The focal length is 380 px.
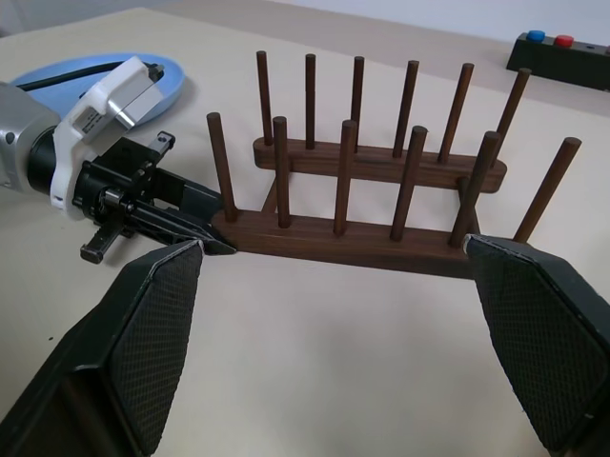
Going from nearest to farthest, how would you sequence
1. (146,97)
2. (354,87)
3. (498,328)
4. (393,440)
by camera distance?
(498,328) < (393,440) < (146,97) < (354,87)

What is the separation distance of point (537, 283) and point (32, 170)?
270 mm

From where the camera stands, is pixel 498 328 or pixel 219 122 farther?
pixel 219 122

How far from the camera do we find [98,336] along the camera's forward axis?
0.060 m

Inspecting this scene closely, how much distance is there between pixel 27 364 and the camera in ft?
0.673

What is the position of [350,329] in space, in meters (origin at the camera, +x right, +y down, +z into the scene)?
(0.028, 0.058, 0.214)

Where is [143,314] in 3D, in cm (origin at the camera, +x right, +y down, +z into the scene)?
(-2.8, 1.6, 6.7)

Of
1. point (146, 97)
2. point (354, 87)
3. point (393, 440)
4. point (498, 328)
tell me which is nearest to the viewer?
point (498, 328)

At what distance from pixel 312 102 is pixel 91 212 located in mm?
180

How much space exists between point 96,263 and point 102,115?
0.291 ft

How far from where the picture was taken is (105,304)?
2.60 inches

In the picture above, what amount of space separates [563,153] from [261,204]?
7.92 inches

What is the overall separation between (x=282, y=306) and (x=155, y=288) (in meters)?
0.161

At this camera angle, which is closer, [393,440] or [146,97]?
[393,440]

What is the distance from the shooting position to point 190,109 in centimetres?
41.8

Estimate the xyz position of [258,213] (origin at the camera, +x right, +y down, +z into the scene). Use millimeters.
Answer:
(-29, -10, 265)

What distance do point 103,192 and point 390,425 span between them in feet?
0.689

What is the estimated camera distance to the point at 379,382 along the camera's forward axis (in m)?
0.191

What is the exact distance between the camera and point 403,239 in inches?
9.50

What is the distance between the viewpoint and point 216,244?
25.3 cm

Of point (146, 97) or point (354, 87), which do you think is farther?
point (354, 87)

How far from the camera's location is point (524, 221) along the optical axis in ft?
0.712

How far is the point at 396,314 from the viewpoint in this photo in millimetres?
221
